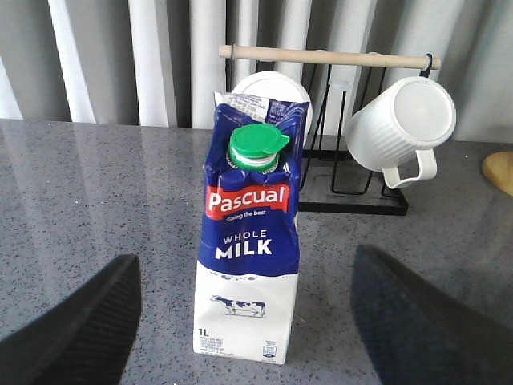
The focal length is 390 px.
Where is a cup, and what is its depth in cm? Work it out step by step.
Pixel: (410, 119)
Endpoints: (366, 168), (452, 100)
Apparent size = sqrt((452 - 366)^2 + (168 - 100)^2) = 110 px
True size ≈ 11.3 cm
Depth = focal length * true size / apparent size = 390 * 11.3 / 110 = 40.1 cm
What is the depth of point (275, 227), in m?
0.24
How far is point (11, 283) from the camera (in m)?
0.36
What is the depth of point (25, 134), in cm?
57.8
